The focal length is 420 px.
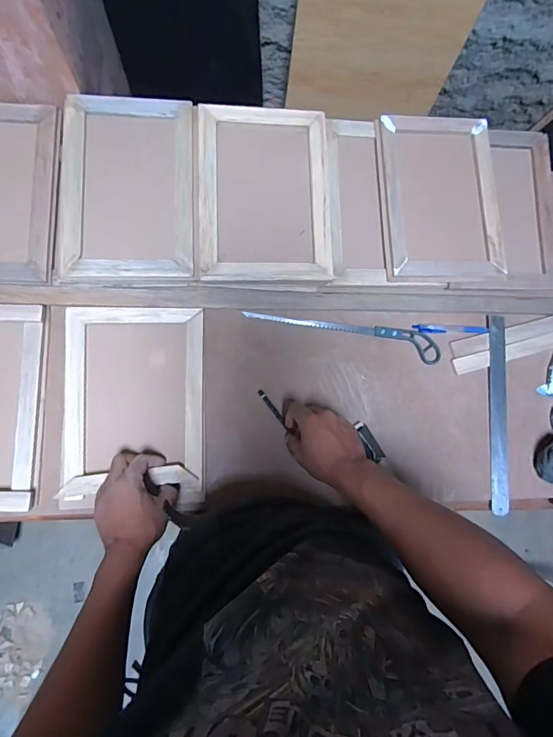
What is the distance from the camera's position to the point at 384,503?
0.463 metres

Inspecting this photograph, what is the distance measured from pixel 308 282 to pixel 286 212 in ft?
0.408

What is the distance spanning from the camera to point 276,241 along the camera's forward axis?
671mm

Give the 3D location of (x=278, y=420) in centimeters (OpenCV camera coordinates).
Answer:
(0.3, 8.2, 65.7)

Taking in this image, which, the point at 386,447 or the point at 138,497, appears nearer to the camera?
the point at 138,497

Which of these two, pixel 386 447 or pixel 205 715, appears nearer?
pixel 205 715

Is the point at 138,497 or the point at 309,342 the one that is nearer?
the point at 138,497

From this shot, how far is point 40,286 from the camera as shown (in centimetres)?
63.8

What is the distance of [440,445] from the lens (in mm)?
679

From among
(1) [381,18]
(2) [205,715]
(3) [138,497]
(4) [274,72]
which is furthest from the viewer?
(4) [274,72]

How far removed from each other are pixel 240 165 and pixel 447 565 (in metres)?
0.629

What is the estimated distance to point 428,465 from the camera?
672 mm

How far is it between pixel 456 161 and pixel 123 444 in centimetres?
72.8

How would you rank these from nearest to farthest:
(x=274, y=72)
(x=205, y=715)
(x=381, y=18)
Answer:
(x=205, y=715) < (x=381, y=18) < (x=274, y=72)

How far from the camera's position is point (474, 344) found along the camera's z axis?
0.702 metres

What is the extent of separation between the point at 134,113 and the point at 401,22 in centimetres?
51.9

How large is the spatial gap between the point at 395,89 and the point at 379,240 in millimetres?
436

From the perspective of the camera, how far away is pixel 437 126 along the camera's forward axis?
725 millimetres

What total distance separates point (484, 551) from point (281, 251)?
1.608 feet

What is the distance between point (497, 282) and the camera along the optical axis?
0.704 metres

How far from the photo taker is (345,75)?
2.838 ft

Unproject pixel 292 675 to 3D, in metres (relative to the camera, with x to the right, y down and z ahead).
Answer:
(0.010, 0.190, 0.259)

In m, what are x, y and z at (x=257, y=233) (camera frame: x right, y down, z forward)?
(-0.030, -0.216, 0.671)
